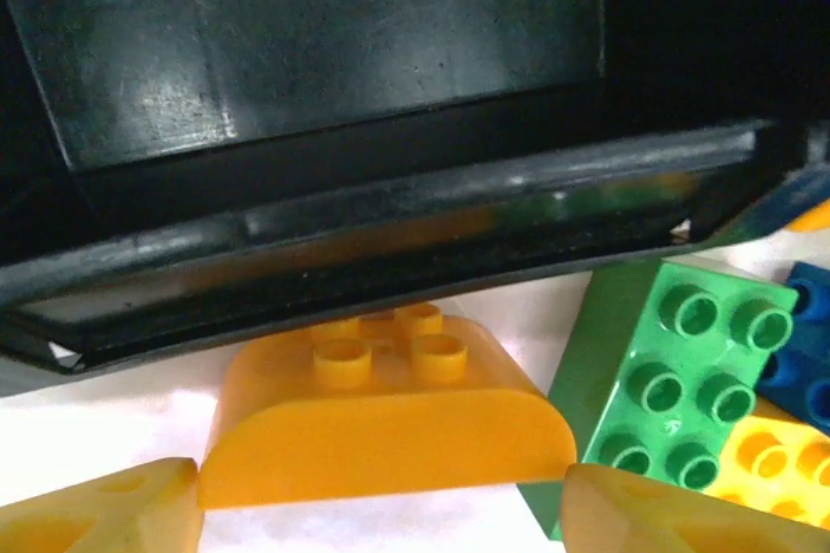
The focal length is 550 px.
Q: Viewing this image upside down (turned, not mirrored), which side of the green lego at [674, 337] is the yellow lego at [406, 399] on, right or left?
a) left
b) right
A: b
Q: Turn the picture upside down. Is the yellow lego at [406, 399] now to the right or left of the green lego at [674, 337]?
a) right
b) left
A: a
